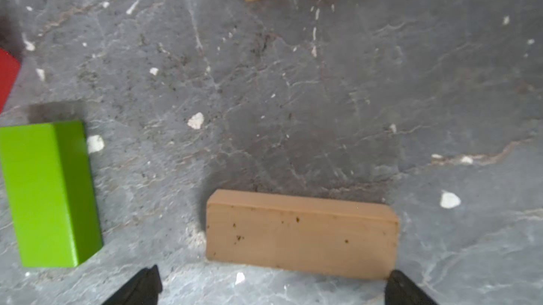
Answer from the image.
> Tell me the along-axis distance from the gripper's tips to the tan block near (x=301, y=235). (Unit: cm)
1.0
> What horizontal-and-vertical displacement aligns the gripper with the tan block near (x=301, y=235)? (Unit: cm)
right 1.3, then up 1.1
